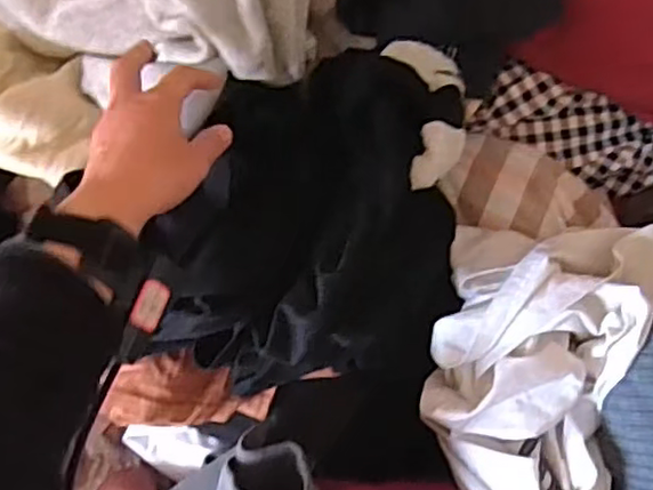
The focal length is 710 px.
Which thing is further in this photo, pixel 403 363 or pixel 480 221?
pixel 480 221

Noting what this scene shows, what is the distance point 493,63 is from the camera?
71.9cm

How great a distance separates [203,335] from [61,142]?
8.69 inches

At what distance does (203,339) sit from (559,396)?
30.9 cm

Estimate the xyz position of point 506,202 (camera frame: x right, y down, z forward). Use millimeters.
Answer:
(187, -41, 738)

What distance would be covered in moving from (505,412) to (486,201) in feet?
0.76

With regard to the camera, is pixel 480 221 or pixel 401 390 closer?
pixel 401 390

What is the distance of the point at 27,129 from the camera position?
601 millimetres

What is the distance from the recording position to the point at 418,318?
0.65 meters

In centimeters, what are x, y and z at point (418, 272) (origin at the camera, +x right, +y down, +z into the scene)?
(8.3, 2.6, 63.4)

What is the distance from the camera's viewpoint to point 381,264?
1.934 ft

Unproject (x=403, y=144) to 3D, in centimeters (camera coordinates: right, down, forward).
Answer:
(6.5, -8.1, 59.6)

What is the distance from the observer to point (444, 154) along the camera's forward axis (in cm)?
61.4

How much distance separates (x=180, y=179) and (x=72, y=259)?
0.329 feet

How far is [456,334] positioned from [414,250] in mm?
88

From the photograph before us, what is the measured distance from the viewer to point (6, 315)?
0.34 metres

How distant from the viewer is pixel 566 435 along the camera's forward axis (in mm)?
622

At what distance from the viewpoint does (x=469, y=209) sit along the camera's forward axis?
74.7 centimetres

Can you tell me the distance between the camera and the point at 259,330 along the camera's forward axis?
54.0 cm

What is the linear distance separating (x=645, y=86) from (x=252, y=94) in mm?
411
